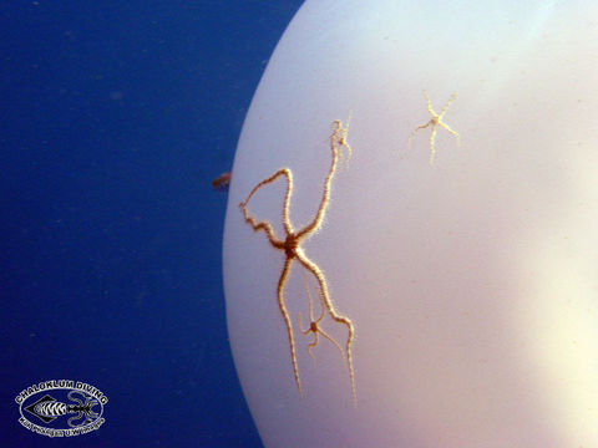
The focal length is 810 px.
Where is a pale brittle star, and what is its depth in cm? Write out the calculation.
Location: (297, 249)
Edges: (302, 393), (332, 125)
Size in the image = sqrt((332 - 302)**2 + (393 - 125)**2) = 270 px
Real size ~ 7.0 cm
Distance from the camera = focal length * real size / size in the image = 810 * 7.0 / 270 = 21.0 cm
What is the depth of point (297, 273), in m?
0.212
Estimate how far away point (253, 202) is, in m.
0.227
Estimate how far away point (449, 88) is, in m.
0.202
